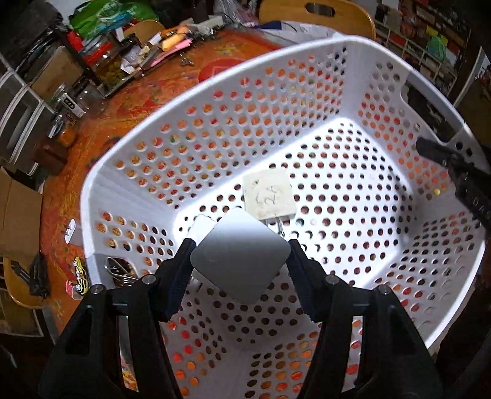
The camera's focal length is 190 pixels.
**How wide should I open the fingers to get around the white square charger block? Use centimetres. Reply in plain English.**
I'd put it at 4.5 cm.

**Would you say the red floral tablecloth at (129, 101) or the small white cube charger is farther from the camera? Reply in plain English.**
Looks like the red floral tablecloth.

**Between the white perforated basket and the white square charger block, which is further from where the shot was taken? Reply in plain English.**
Looks like the white perforated basket.

